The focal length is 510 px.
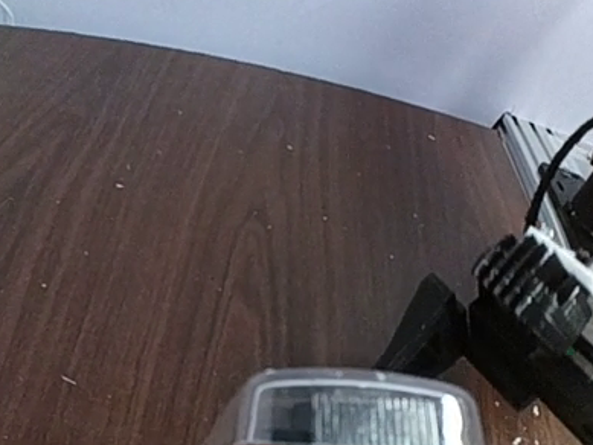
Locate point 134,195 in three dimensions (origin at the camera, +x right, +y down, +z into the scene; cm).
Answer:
(-12.1, -2.1, 37.2)

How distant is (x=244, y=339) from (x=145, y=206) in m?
0.130

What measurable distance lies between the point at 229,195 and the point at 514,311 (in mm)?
276

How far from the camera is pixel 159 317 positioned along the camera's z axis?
0.302 m

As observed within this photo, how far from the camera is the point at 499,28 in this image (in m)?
0.573

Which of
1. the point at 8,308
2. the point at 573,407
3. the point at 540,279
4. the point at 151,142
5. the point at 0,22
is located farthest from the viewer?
the point at 0,22

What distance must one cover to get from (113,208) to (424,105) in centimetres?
44.8

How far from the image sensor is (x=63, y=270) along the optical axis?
308mm

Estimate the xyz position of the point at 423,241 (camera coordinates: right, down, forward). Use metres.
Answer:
(0.104, 0.015, 0.413)

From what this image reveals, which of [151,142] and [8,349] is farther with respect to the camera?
[151,142]

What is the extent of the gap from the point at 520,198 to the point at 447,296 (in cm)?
31.6

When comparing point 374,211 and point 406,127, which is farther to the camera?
point 406,127

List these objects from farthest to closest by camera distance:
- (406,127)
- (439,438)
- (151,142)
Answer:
1. (406,127)
2. (151,142)
3. (439,438)

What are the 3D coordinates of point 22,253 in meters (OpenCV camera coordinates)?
(-0.182, 0.018, 0.308)

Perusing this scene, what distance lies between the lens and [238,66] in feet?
1.826

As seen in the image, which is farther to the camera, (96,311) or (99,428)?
(96,311)

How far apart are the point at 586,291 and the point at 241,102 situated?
407mm

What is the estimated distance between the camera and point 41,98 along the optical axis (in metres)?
0.436

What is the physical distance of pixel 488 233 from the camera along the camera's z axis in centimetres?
44.5

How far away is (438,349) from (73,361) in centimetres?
20.1

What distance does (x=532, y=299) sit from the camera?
15.0 cm

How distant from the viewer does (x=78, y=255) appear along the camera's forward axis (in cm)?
31.9

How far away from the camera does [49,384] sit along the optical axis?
25.1cm
